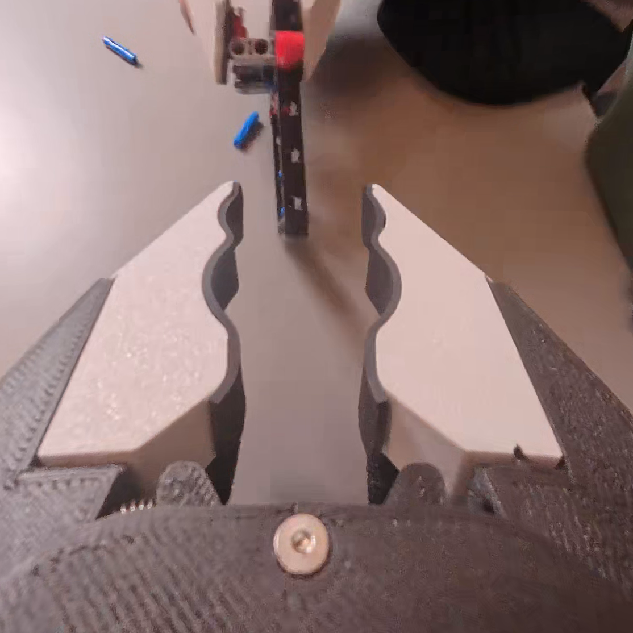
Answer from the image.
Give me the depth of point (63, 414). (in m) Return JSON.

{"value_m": 0.071}

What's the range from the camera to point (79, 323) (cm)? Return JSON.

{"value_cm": 8.4}

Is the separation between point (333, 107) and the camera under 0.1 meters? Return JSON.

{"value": false}

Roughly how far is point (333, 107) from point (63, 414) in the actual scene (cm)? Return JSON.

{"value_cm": 23.1}

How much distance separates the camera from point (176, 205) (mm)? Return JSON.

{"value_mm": 205}

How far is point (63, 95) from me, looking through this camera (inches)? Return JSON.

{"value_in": 8.6}

